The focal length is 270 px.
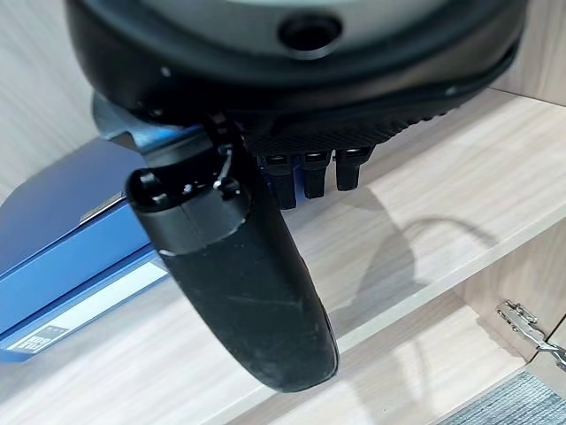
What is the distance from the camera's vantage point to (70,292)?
0.19m

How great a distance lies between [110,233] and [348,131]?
17.2cm

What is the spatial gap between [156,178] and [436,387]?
47.7 centimetres

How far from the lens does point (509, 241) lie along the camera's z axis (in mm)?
138

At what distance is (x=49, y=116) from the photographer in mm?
310

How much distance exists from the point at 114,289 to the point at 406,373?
1.366 ft

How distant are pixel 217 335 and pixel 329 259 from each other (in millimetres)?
104

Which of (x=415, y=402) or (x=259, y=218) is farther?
(x=415, y=402)

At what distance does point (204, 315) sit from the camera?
73 millimetres

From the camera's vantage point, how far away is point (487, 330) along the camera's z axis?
0.39 m

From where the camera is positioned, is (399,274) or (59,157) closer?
(399,274)

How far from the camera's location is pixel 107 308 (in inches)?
8.14

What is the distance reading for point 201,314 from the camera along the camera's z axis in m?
0.07

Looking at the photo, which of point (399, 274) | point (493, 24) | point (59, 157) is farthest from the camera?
point (59, 157)

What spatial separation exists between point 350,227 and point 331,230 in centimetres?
1.3

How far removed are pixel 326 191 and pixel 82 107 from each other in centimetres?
31.0

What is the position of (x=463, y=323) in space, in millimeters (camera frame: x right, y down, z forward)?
(278, 158, 410)

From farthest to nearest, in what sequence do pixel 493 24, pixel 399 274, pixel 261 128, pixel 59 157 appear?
pixel 59 157 → pixel 399 274 → pixel 261 128 → pixel 493 24

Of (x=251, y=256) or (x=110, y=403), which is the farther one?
(x=110, y=403)

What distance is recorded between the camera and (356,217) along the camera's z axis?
18.4 centimetres

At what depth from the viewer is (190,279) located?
2.58 inches

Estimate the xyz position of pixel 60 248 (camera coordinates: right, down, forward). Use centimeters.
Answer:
(-14.1, 1.8, 17.0)

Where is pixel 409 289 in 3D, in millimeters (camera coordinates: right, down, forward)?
(66, 36, 138)
